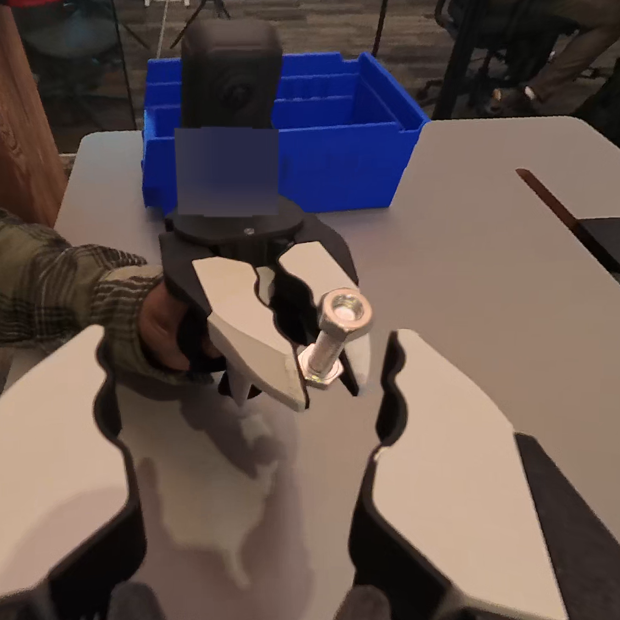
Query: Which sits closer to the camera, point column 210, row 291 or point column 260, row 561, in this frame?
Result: point column 210, row 291
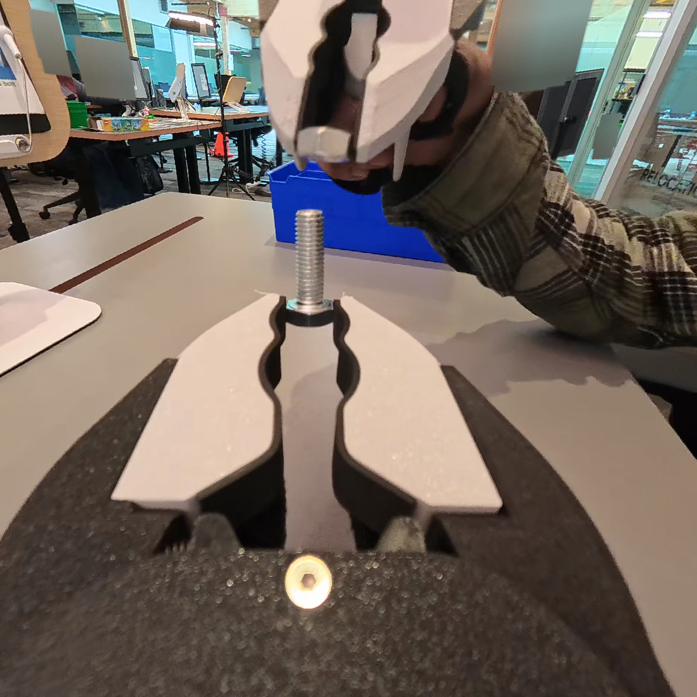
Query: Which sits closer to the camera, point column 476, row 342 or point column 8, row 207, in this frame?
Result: point column 476, row 342
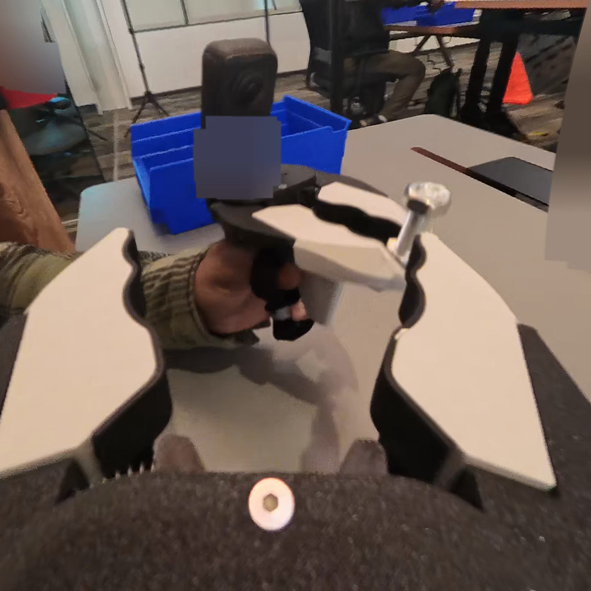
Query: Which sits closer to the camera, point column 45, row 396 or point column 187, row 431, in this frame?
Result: point column 45, row 396
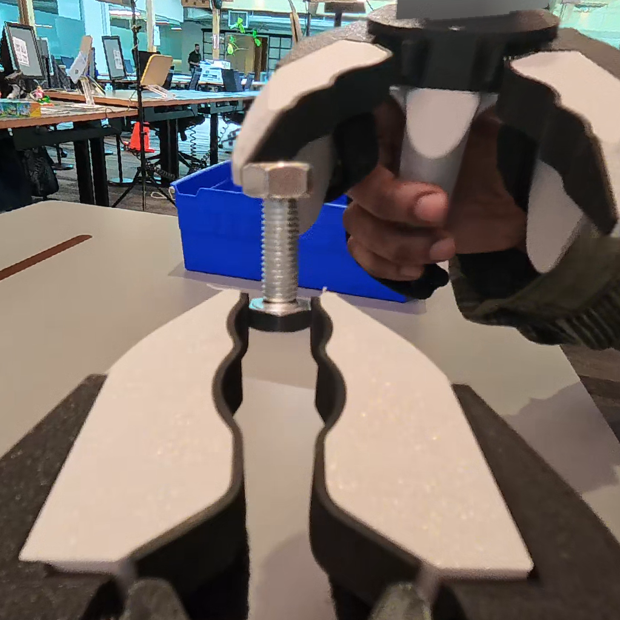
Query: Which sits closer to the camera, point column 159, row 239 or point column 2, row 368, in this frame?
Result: point column 2, row 368
